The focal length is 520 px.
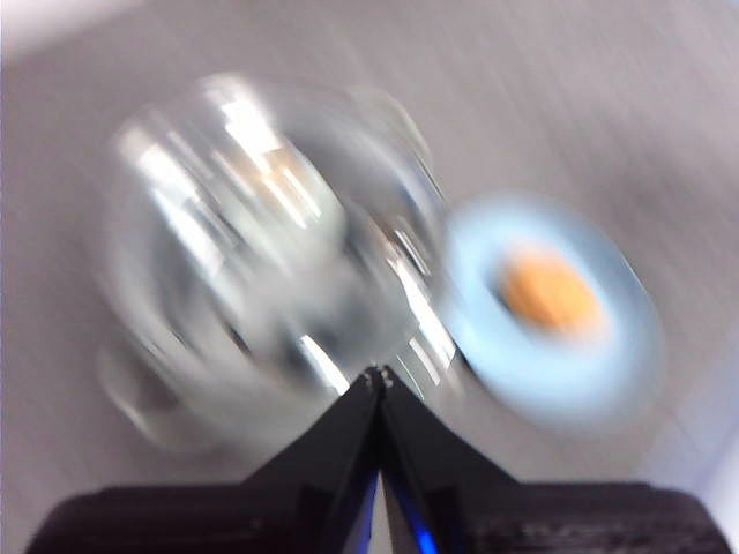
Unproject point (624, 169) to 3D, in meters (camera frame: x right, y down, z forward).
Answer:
(0.288, -0.127, 0.617)

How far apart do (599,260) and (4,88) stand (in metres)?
0.693

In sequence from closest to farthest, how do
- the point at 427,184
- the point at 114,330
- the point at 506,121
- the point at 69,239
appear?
the point at 427,184 → the point at 114,330 → the point at 69,239 → the point at 506,121

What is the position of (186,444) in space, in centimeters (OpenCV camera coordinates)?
(-15.6, 13.7, 43.0)

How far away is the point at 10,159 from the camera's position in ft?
1.840

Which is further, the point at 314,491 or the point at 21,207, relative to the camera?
the point at 21,207

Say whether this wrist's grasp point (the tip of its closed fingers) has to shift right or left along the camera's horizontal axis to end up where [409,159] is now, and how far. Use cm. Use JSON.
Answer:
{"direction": "right", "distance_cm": 2.5}

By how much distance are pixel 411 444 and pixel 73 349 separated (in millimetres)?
463

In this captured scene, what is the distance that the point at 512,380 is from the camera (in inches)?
18.59

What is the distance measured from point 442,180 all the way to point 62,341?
405 millimetres

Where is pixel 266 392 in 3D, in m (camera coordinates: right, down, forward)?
(-0.068, 0.071, 0.321)

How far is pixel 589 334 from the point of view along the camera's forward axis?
0.502 metres

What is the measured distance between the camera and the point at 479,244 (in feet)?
1.770

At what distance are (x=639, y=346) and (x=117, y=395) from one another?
18.54 inches

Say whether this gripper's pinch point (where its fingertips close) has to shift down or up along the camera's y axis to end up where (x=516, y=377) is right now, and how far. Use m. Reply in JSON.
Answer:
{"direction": "down", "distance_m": 0.064}

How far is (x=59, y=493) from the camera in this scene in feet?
1.330

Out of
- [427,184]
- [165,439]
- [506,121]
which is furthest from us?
[506,121]

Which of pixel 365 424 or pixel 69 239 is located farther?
pixel 69 239

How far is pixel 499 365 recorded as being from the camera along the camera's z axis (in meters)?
0.478

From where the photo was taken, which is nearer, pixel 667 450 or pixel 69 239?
pixel 667 450

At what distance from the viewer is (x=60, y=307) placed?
18.93 inches

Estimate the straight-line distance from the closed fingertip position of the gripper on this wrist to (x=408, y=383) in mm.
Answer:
253

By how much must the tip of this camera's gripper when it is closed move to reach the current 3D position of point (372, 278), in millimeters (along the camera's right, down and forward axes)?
(-5, -26, 325)

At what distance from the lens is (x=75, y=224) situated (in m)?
0.528

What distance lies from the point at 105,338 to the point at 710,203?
2.136 ft

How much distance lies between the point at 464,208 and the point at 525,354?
173 mm

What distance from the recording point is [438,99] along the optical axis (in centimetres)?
64.5
